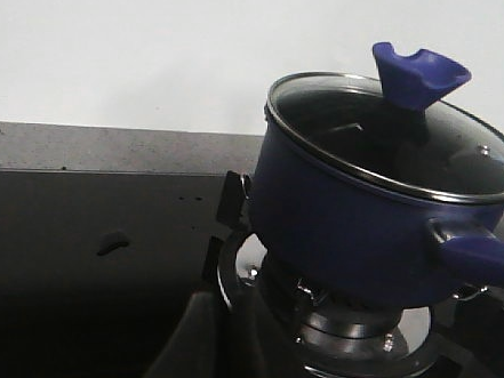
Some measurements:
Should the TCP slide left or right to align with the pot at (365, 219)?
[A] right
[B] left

A

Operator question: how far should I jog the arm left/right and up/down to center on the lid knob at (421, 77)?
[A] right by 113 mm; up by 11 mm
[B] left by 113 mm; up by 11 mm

A

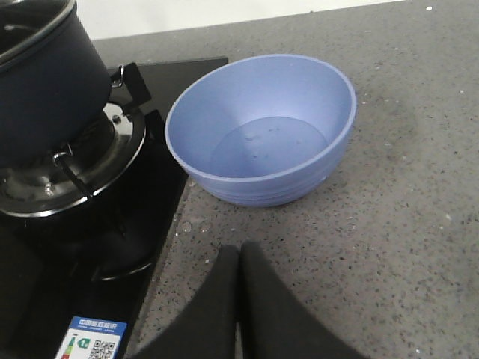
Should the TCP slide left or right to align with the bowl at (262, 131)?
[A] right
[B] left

A

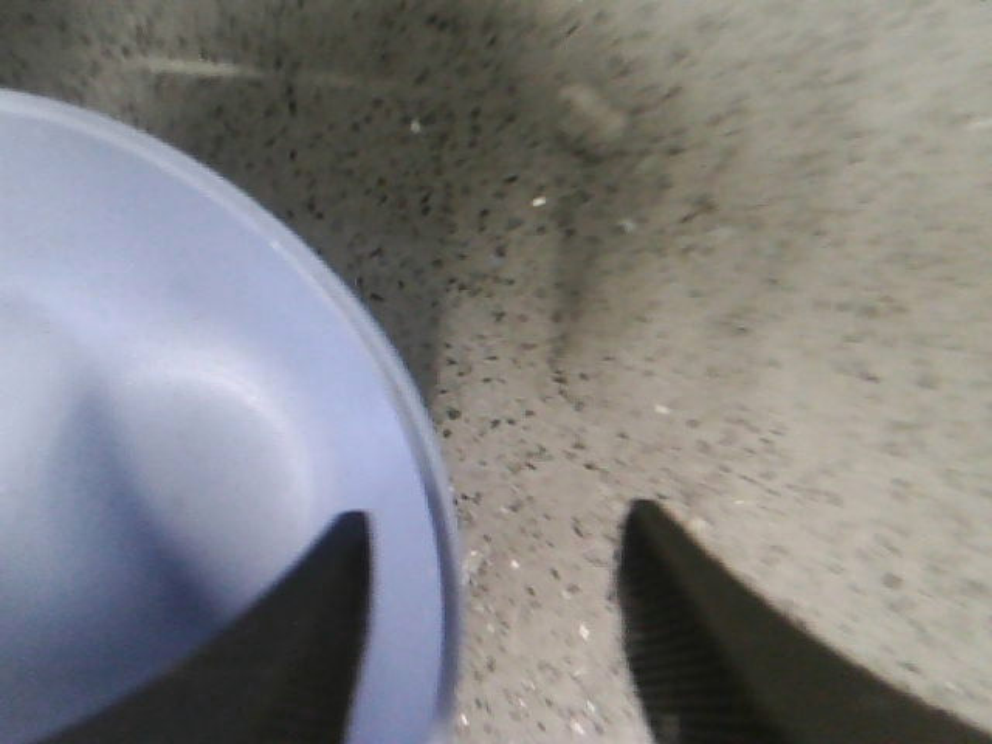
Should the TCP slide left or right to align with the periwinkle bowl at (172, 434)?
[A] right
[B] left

B

